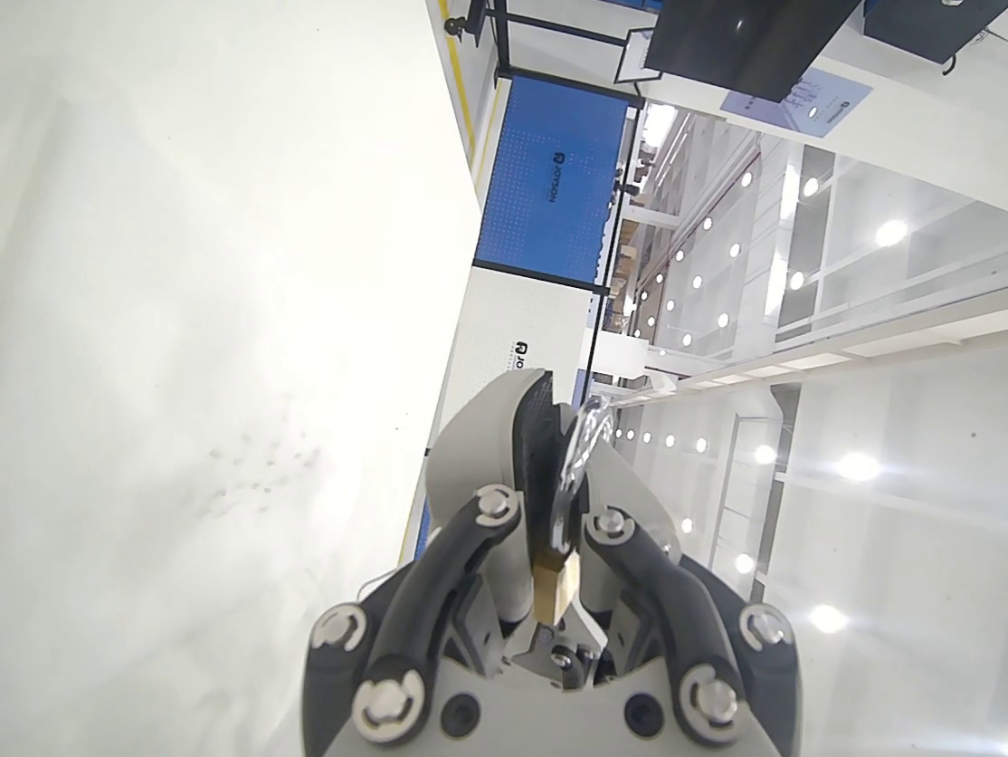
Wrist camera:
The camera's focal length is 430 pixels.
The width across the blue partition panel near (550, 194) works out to 873 millimeters.
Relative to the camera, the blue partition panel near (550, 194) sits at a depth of 3057 millimeters.
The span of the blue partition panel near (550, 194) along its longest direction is 1375 millimeters.
